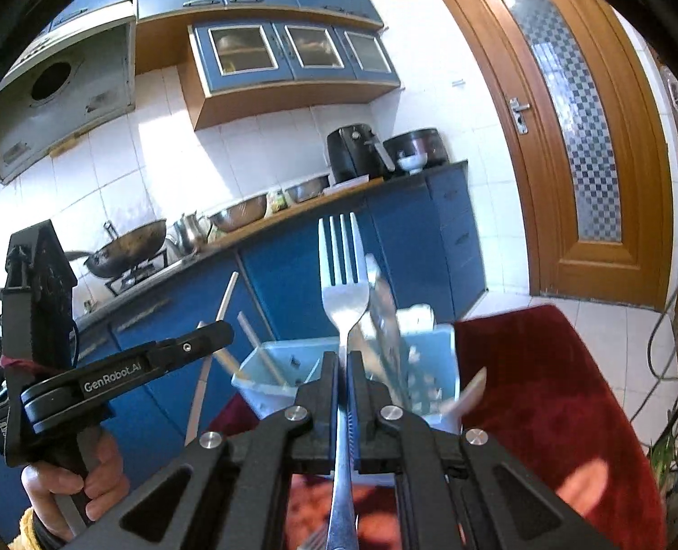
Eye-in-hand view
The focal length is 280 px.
Camera-to-dark red flowered cloth located at (x=542, y=405) range?
1) 9.4 cm 2) 14.3 cm 3) 21.8 cm 4) 33.1 cm
3
Depth of the surface at (x=153, y=374) from the viewer?
1) 10.5 cm 2) 22.8 cm 3) 2.2 cm 4) 4.8 cm
1
Depth check: is the surface at (x=160, y=126) in front of the steel fork located at (x=341, y=292) from the camera's point of view?
1) No 2) Yes
1
need distance the steel fork located at (x=341, y=292) to the dark red flowered cloth located at (x=542, y=405)
1) 76.5 cm 2) 45.0 cm 3) 26.5 cm 4) 129.9 cm
3
What's the camera's distance to the surface at (x=374, y=145)?
1) 79.0 cm 2) 110.7 cm
2
Can you tell how far the surface at (x=249, y=76) is from the camera?
1) 81.9 cm 2) 133.2 cm 3) 216.8 cm 4) 50.3 cm
1
From the camera, how far is the surface at (x=210, y=73)?
1) 73.1 cm 2) 45.3 cm
1
